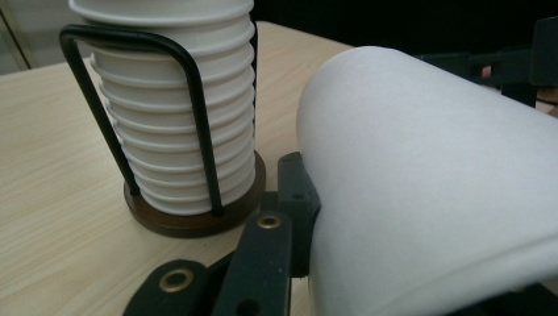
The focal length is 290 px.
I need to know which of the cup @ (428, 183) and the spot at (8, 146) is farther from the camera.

The spot at (8, 146)

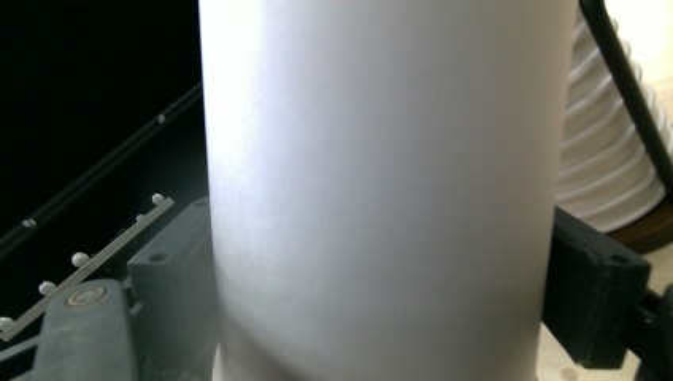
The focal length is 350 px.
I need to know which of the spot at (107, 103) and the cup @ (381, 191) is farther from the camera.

The spot at (107, 103)

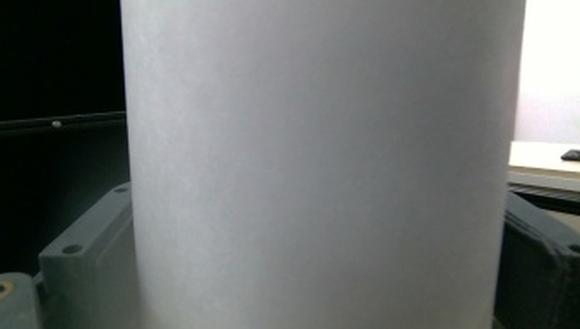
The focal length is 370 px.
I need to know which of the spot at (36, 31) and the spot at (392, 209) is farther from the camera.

The spot at (36, 31)

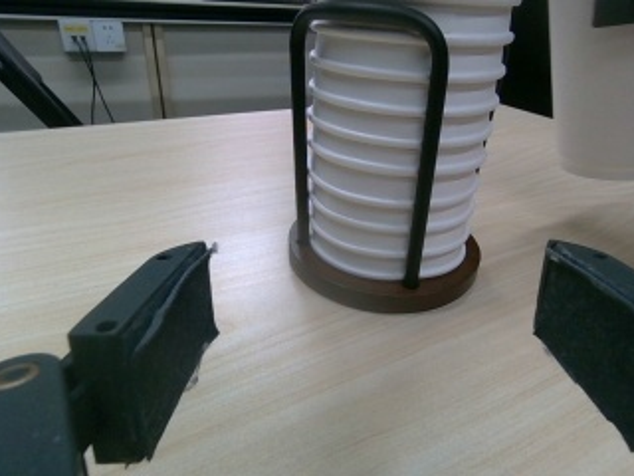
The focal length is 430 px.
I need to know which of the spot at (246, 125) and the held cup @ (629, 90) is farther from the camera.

The spot at (246, 125)

